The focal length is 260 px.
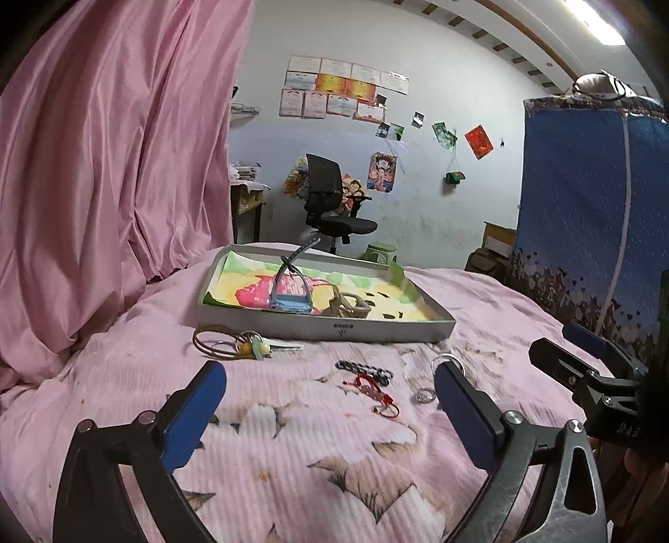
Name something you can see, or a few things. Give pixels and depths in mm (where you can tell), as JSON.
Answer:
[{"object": "small ring", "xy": [425, 395]}, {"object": "grey tray", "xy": [326, 328], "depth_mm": 287}, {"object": "blue patterned cloth", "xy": [586, 209]}, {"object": "blue watch", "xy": [289, 299], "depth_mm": 337}, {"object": "black braided bracelet", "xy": [364, 370]}, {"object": "red cord bracelet", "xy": [374, 393]}]

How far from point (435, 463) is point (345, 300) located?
0.232m

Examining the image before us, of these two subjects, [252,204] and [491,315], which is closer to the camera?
[491,315]

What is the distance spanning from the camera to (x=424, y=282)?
0.639m

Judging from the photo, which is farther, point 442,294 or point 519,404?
point 442,294

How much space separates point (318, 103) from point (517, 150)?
2.416 meters

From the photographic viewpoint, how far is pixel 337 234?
1.895 metres

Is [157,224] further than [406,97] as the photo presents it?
No

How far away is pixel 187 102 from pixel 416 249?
2315mm

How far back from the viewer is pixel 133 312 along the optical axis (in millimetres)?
276

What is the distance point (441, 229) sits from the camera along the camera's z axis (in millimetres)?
2432

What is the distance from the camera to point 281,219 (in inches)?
86.06

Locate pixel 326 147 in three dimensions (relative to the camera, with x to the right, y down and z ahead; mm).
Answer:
(-36, -1260, 2004)

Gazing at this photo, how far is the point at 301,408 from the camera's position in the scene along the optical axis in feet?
0.540

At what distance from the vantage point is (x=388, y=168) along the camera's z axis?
214.6 cm

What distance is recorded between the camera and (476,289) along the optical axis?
0.610m

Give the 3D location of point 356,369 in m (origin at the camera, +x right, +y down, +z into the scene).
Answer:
(0.026, 0.077, 0.246)

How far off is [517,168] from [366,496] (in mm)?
3522
